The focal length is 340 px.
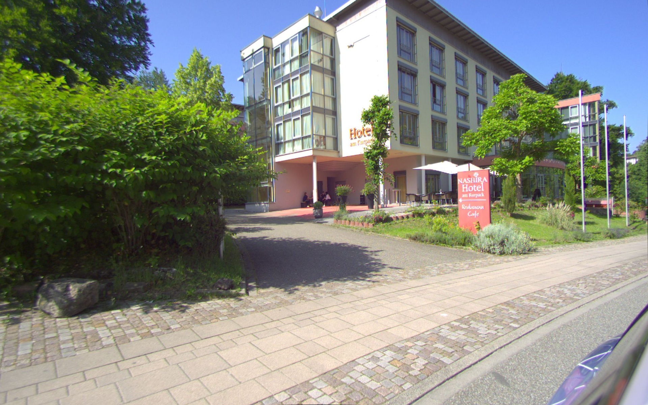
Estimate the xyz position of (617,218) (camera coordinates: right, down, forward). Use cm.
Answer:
(1987, 128, 2237)

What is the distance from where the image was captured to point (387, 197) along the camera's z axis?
27.1 meters

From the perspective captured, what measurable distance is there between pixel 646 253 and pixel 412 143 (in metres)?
14.9

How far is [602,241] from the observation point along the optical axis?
44.5 feet

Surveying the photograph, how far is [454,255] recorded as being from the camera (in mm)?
9378

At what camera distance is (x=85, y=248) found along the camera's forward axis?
228 inches

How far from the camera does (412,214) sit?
1463 centimetres

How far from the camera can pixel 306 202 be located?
28.1 m

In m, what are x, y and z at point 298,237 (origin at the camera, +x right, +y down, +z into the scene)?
(-0.68, 1.23, 11.01)

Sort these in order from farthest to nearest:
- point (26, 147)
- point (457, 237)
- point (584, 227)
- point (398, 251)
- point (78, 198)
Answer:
point (584, 227) → point (457, 237) → point (398, 251) → point (78, 198) → point (26, 147)

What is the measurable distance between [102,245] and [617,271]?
34.3 feet

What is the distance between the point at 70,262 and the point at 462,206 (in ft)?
37.6

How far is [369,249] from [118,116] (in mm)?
6746

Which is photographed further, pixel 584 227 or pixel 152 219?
pixel 584 227

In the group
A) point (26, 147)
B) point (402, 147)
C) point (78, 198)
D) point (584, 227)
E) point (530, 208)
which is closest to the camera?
point (26, 147)

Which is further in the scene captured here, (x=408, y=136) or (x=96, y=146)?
(x=408, y=136)

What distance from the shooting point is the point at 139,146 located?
5.04 m

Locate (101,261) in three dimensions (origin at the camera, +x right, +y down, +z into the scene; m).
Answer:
(-3.51, 0.97, 5.40)

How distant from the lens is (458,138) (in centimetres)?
2754

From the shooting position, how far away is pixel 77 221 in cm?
564

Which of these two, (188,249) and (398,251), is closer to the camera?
(188,249)

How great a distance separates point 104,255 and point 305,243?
17.7ft

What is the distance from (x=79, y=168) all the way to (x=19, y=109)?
1022 mm
